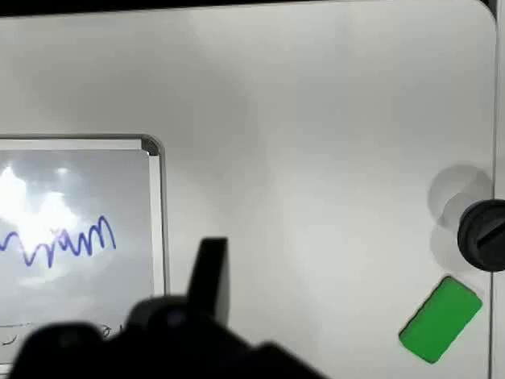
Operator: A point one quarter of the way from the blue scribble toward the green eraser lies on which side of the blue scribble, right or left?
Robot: Right
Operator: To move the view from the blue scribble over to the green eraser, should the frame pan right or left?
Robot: Right
